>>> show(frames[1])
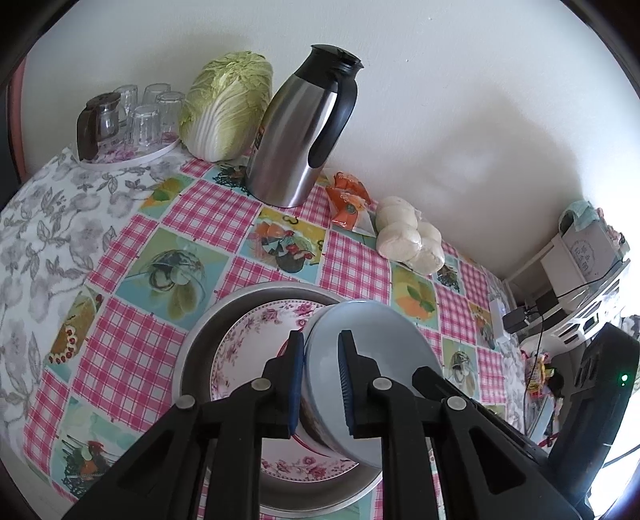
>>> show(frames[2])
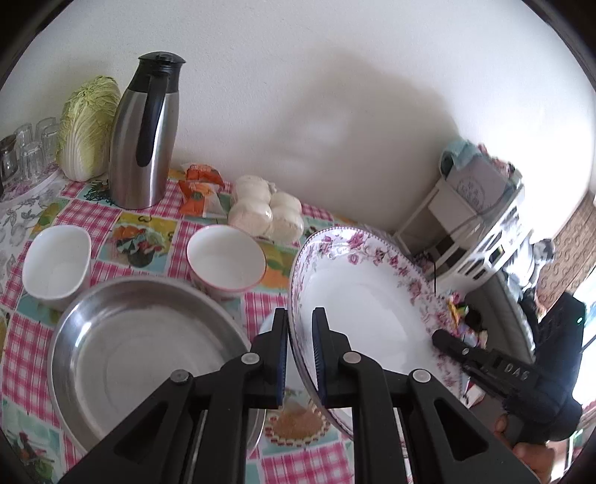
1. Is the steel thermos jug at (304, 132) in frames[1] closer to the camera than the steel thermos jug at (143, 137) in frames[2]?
nope
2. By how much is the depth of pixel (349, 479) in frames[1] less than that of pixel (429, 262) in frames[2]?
633 millimeters
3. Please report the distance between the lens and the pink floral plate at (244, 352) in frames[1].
216 millimeters
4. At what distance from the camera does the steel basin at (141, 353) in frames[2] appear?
189 millimeters
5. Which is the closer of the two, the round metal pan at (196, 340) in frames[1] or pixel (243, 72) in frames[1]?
the round metal pan at (196, 340) in frames[1]
